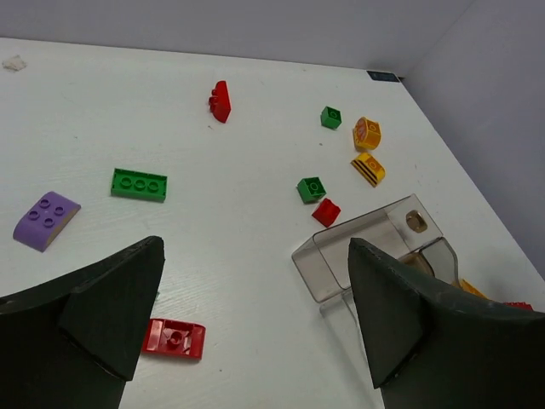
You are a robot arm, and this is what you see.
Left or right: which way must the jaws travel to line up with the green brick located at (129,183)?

left

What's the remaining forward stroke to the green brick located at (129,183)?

200 millimeters

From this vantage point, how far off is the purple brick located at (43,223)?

336 millimeters

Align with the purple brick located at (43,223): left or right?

left

